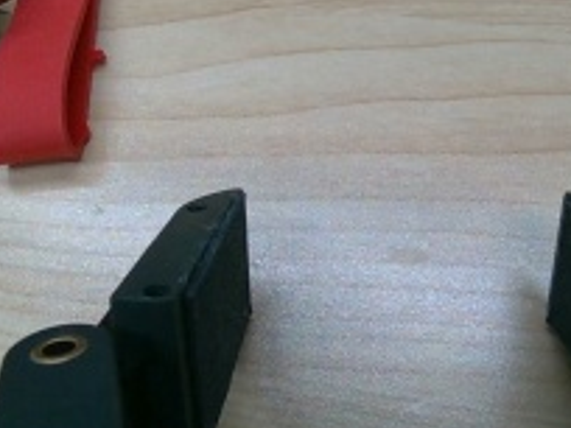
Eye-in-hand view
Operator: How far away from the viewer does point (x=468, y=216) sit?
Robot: The depth is 11.6cm.
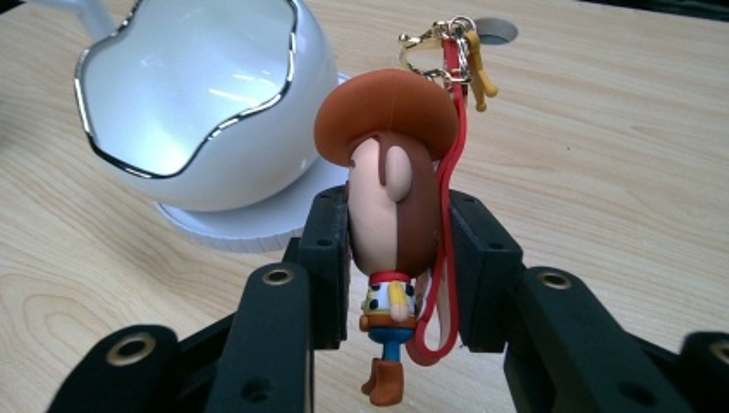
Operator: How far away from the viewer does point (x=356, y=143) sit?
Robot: The depth is 10.1cm.
